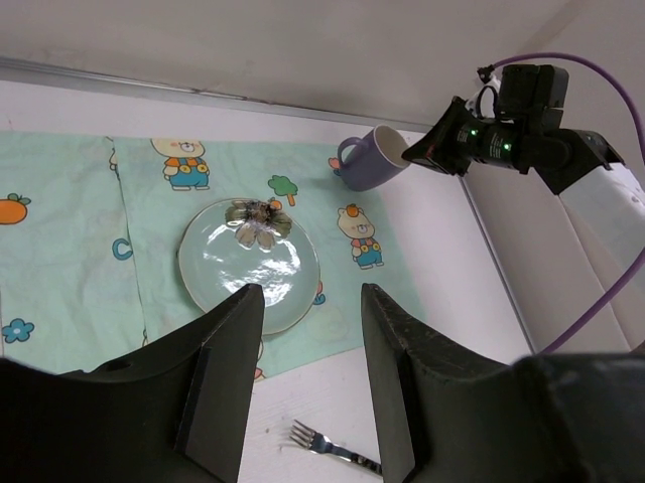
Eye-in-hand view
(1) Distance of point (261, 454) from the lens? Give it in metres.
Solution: 0.463m.
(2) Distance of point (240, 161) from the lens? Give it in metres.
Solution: 0.614m.
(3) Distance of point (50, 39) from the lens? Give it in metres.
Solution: 0.496m.
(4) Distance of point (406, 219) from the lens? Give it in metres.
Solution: 0.752m.
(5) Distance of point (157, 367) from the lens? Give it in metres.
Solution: 0.071m.
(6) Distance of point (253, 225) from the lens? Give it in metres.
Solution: 0.571m.
